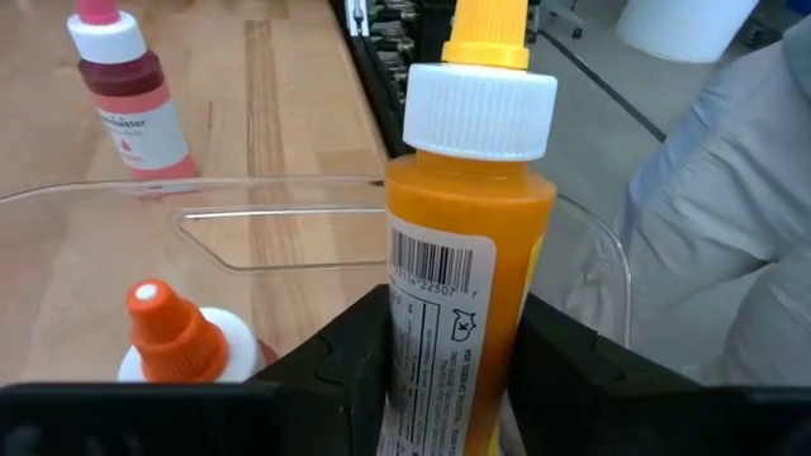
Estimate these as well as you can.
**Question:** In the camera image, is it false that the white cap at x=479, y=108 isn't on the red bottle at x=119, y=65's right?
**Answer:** yes

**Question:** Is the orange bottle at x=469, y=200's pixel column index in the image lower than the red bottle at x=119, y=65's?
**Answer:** no

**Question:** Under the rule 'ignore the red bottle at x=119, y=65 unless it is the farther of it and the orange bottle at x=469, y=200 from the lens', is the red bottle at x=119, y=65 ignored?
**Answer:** no

